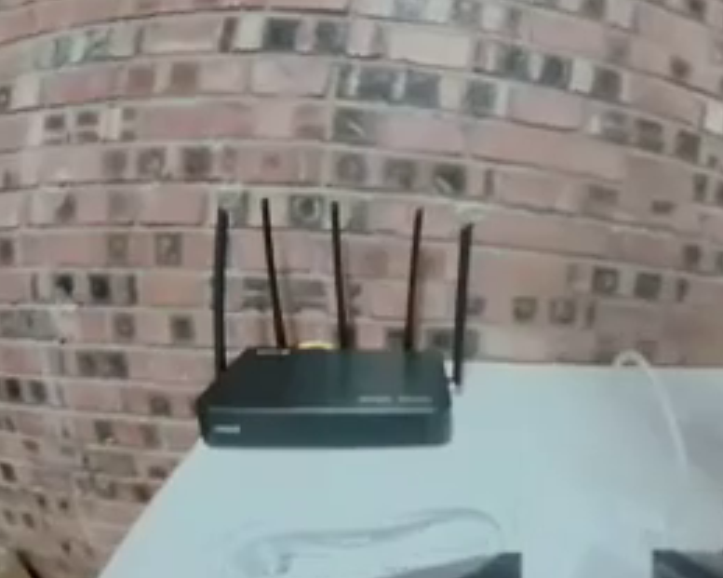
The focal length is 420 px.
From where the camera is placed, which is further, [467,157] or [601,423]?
[467,157]

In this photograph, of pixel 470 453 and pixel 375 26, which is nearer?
pixel 470 453

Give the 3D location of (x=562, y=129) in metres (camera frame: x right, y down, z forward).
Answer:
(0.267, -0.241, 0.549)

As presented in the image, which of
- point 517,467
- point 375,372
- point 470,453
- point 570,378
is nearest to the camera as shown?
point 517,467

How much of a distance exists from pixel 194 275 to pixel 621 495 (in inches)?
25.00

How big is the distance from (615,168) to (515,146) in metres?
0.158

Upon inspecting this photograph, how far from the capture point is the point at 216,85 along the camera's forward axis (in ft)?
2.034

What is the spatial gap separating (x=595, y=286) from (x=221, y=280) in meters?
0.512

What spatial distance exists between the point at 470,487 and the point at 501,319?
0.331 m

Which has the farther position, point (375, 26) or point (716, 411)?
point (375, 26)

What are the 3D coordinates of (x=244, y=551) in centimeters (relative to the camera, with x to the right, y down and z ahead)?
(-8.9, 16.4, 26.5)

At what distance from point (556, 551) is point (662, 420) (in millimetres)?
288

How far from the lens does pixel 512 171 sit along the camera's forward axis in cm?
57.2

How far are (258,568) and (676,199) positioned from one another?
2.294 ft

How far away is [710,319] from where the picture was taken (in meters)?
0.547

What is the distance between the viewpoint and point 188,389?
71.4cm

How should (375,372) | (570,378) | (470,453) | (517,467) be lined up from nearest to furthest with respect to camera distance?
1. (517,467)
2. (470,453)
3. (375,372)
4. (570,378)

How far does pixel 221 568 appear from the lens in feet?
0.868

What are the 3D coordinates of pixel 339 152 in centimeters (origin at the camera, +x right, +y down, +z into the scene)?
(-3.7, -18.6, 60.9)

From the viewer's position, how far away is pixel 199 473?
378 mm

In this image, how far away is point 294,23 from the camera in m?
0.588

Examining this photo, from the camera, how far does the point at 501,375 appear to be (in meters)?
0.575

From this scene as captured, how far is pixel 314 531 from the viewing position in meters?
0.262
